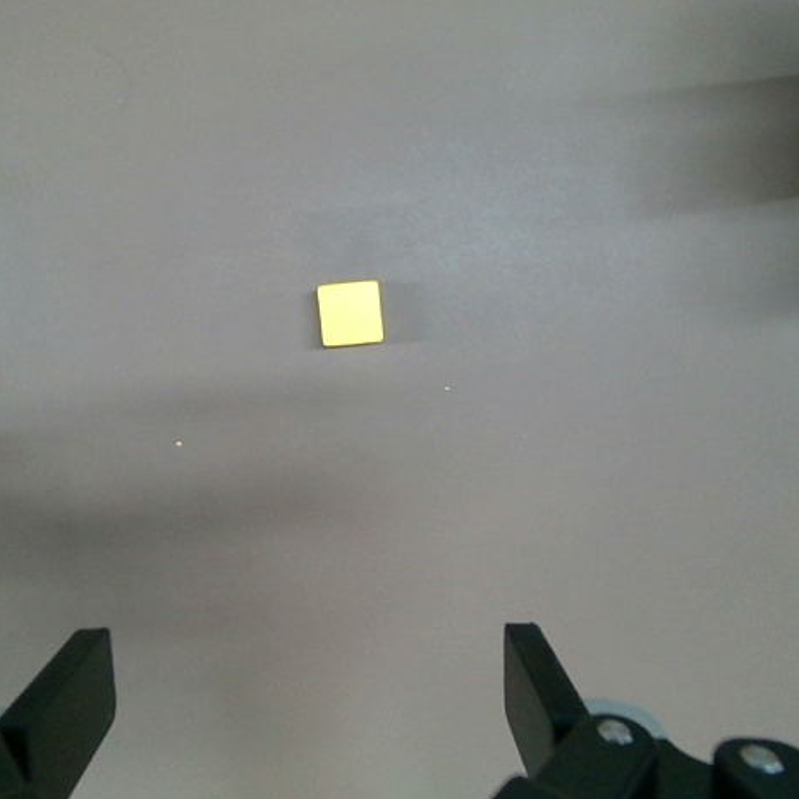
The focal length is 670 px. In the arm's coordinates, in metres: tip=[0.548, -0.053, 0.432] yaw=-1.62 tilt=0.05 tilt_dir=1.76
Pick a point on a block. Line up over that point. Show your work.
Block: pixel (351, 315)
Spot straight below the gripper: (358, 401)
Gap right in the image ≈ -0.004 m
Gap up in the image ≈ 0.076 m
Image right, in the arm's axes = (cos(yaw), sin(yaw)) = (cos(-1.62), sin(-1.62)) = (-0.049, -0.999)
Image up, in the arm's axes = (-sin(yaw), cos(yaw)) = (0.999, -0.049)
Move = gap right × image right + gap up × image up = -0.004 × (-0.049, -0.999) + 0.076 × (0.999, -0.049) = (0.076, 0.000) m
New position = tip + move = (0.548, -0.053) + (0.076, 0.000) = (0.624, -0.053) m
Length of the move = √(0.076² + 0.000²) = 0.076 m
Lined up before moving (within 0.02 m)? 0.076 ≥ 0.02, so no
